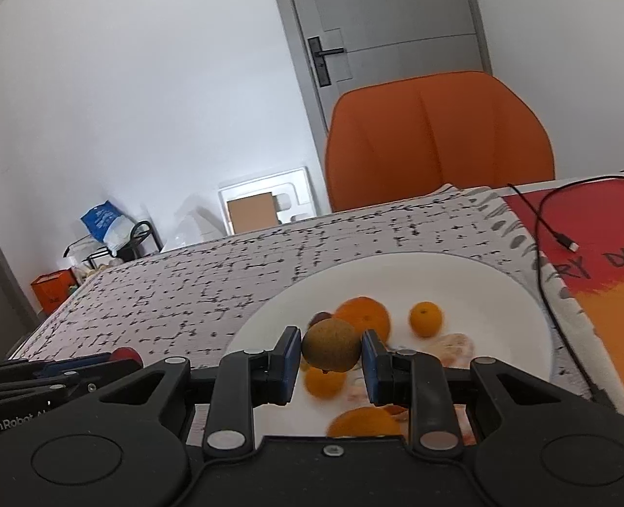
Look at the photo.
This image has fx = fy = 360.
[request] Measure the door at (387, 25) to the plate at (494, 287), straight line. (Unit: m)
[reply] 1.525
[request] Using depth, how far is the surface at (379, 335) from the surface at (285, 257)? (Unit: m)
[reply] 0.213
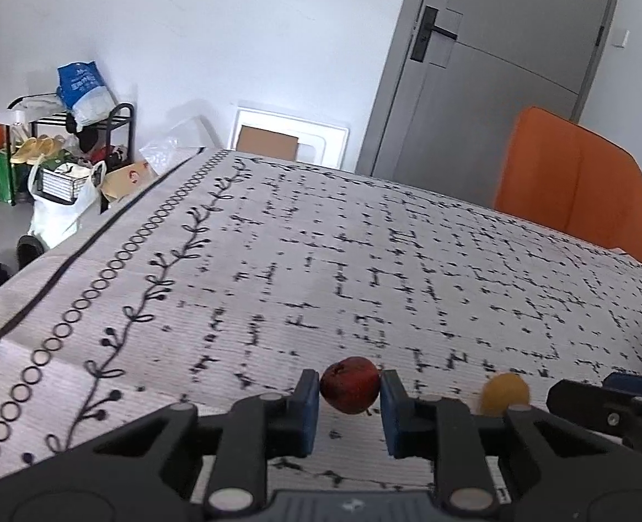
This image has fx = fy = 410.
[request] Measure the yellow-orange fruit at (506, 392) to the small red fruit at (349, 385), straight line. (Unit: m)
[reply] 0.099
[request] Using depth, how far is the surface at (297, 417) from the orange chair at (577, 191)? (Unit: m)
[reply] 0.861
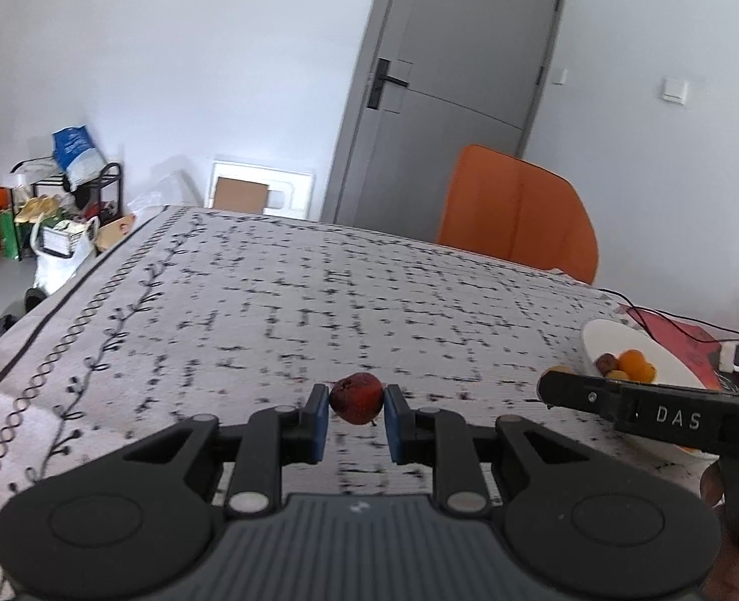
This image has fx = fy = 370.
[request] Measure the small red fruit at (357, 398) to the bench at (312, 291), straight line. (Unit: m)
[reply] 0.193
[request] Using depth, how far is the surface at (147, 42) from the surface at (503, 281)? (Unit: m)
[reply] 1.742
